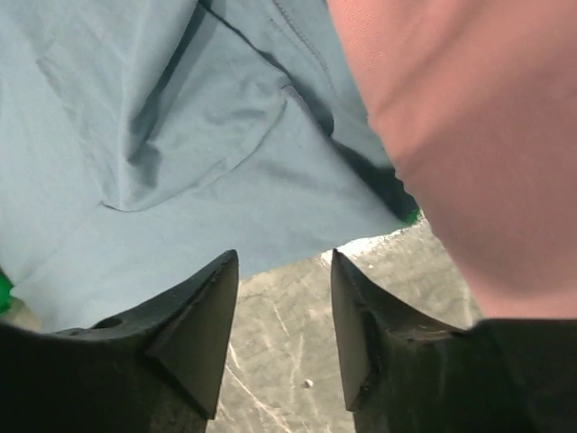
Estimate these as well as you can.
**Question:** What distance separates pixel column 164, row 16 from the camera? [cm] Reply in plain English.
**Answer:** Looking through the camera, pixel column 164, row 16 is about 20.8 cm away.

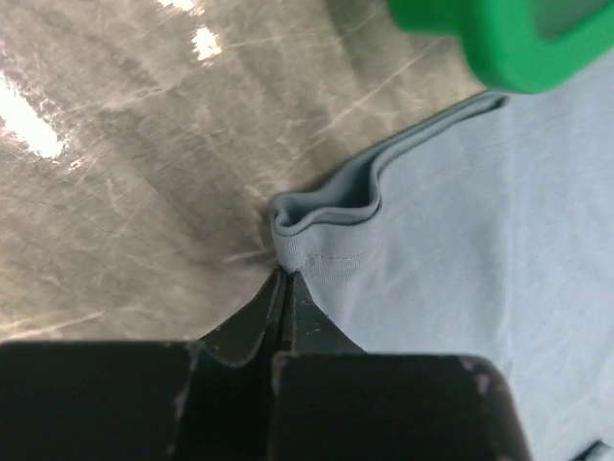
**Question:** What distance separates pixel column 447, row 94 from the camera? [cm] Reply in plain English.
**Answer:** Looking through the camera, pixel column 447, row 94 is about 15.5 cm away.

